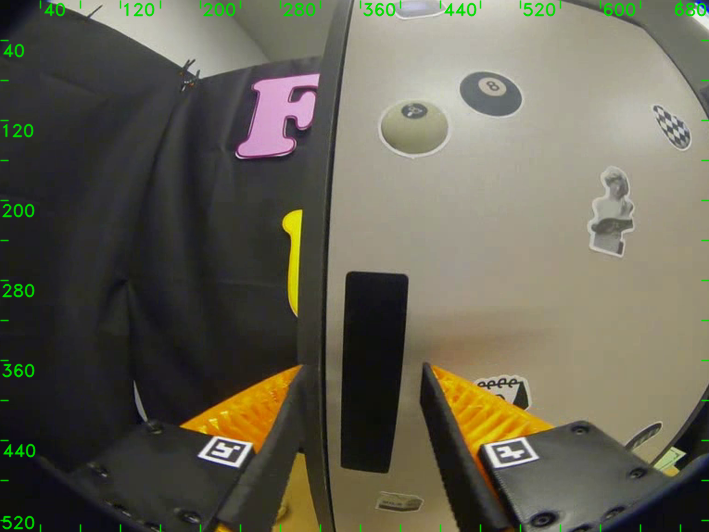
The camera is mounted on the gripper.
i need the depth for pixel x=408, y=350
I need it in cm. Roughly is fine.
17 centimeters

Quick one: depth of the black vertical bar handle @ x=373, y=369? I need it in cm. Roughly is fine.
17 centimeters

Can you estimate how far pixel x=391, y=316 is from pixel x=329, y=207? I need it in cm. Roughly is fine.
8 centimeters

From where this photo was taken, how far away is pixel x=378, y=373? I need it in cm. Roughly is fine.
17 centimeters

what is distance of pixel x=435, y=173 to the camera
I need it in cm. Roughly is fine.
17 centimeters

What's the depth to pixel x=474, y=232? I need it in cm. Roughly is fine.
16 centimeters

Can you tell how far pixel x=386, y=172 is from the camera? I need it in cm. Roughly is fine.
17 centimeters

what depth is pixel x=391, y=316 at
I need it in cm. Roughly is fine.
17 centimeters

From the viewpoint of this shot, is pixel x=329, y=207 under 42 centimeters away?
Yep

